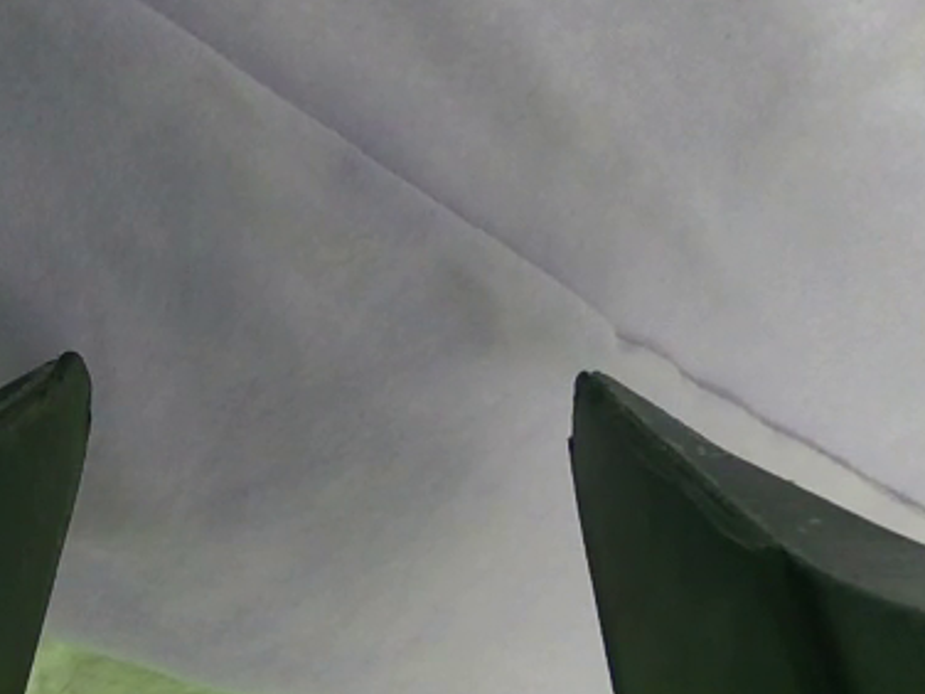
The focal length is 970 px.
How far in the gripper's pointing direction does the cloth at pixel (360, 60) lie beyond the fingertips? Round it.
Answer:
approximately 5 cm
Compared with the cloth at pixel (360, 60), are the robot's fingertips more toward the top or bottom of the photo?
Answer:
bottom
